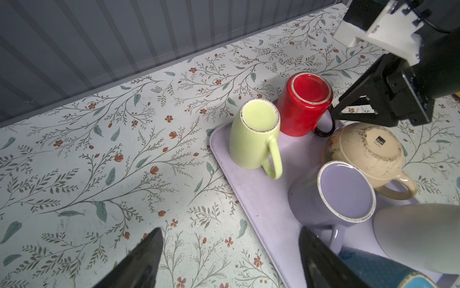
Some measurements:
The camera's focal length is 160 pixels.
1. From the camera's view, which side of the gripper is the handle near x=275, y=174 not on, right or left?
Left
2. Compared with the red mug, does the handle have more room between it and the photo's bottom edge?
No
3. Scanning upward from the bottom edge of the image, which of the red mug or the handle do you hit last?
The red mug
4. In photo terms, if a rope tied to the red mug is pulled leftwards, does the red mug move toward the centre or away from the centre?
Toward the centre
